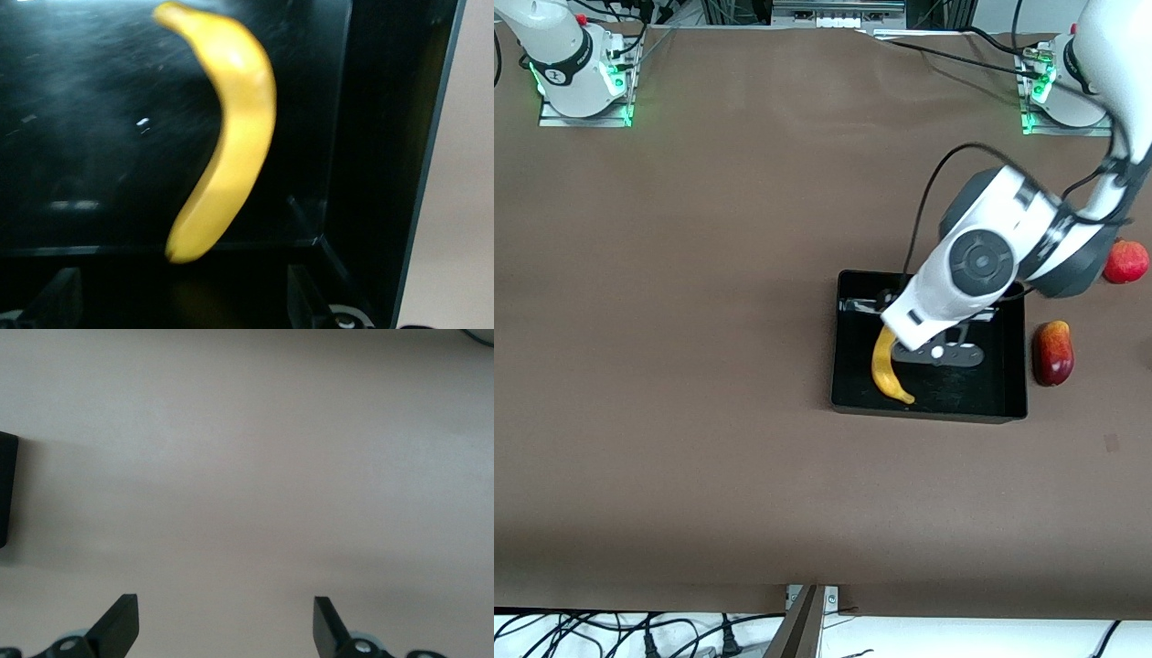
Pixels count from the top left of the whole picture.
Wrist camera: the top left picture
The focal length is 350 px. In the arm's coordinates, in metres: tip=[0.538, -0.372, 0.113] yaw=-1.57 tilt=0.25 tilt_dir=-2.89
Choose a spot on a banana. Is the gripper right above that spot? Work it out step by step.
Banana: pixel (232, 129)
Where the gripper would land: (185, 171)
Error right in the image: about 0.033 m
Error up in the image: about 0.045 m
Image right, in the arm's axes = (cos(yaw), sin(yaw)) = (cos(-1.57), sin(-1.57)) = (0.001, -1.000)
Image up, in the arm's axes = (-sin(yaw), cos(yaw)) = (1.000, 0.001)
Move = error right * image right + error up * image up = 0.033 * (0.001, -1.000) + 0.045 * (1.000, 0.001) = (0.045, -0.033) m
Goal = tip + move = (0.538, -0.372) + (0.045, -0.033) = (0.583, -0.405) m
Length of the move = sqrt(0.045^2 + (-0.033)^2) = 0.056 m
Lined up (within 0.02 m)? 0.056 >= 0.02, so no
